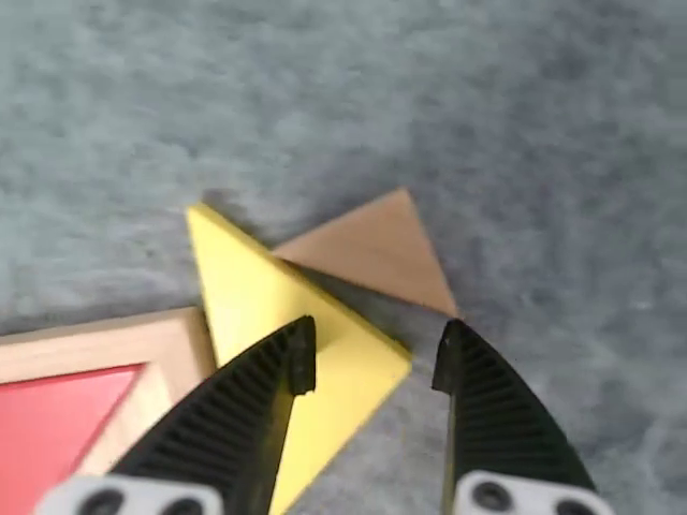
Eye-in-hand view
(1) For this image, determine the depth of the yellow triangle near (256, 296).
a) 12.1 centimeters
b) 7.6 centimeters
Solution: a)
(2) What is the depth value of the tan triangle near (377, 251)?
a) 18.3 centimeters
b) 12.0 centimeters
Solution: b)
(3) Depth to the spot at pixel (553, 117), please.
a) 17.5 centimeters
b) 11.4 centimeters
Solution: b)
(4) If I'm looking through this camera, how far away is the spot at pixel (471, 352)?
a) 10.9 centimeters
b) 17.1 centimeters
c) 26.9 centimeters
d) 42.2 centimeters
Solution: a)
(5) Could you estimate how far the spot at pixel (170, 225) is from the camera?
a) 12.2 centimeters
b) 21.0 centimeters
c) 7.1 centimeters
Solution: a)
(6) depth of the spot at pixel (259, 238)
a) 24.3 centimeters
b) 12.3 centimeters
Solution: b)
(7) Is the spot at pixel (586, 371) less than 30 centimeters out from the lens?
a) Yes
b) No
Solution: a)
(8) distance from camera to the spot at pixel (268, 87)?
a) 6.7 centimeters
b) 4.0 centimeters
c) 2.4 centimeters
d) 11.4 centimeters
Solution: d)
